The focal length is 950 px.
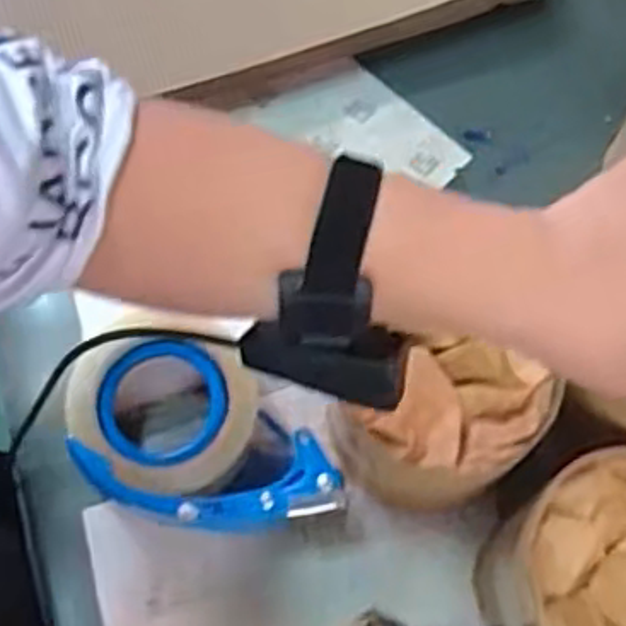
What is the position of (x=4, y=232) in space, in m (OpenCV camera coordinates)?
(-0.102, -0.027, 0.314)

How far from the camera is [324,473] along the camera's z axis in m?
0.531

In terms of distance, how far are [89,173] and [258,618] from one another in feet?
1.045

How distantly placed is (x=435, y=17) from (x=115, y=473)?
378mm

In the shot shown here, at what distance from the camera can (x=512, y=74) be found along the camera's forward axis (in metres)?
0.686

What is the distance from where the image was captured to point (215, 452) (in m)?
0.545

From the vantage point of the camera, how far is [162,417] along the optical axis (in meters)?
0.599

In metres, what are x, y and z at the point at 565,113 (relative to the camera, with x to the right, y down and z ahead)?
(0.187, -0.149, 0.689)

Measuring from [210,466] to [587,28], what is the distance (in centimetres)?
43.5

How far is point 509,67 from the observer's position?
0.687m

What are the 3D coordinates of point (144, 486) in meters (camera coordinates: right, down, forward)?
(-0.091, 0.092, 0.531)

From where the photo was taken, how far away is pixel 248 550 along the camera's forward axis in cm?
57.1

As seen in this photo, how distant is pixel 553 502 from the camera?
0.480 metres

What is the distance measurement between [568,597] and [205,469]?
0.200 m

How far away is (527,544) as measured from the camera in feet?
1.560

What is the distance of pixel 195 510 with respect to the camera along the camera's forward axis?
1.715 feet
